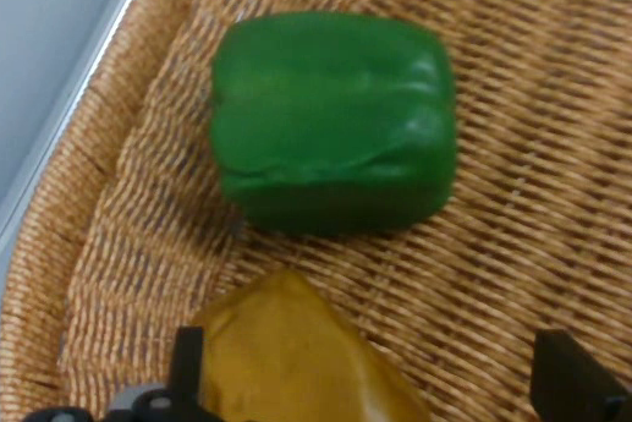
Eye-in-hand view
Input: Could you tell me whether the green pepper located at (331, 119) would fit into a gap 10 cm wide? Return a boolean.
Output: true
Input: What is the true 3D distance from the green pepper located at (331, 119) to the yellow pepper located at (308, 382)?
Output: I'd say 8.1 cm.
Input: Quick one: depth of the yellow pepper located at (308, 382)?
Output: Roughly 22.3 cm.
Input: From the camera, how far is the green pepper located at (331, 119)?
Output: Looks like 22.9 cm.
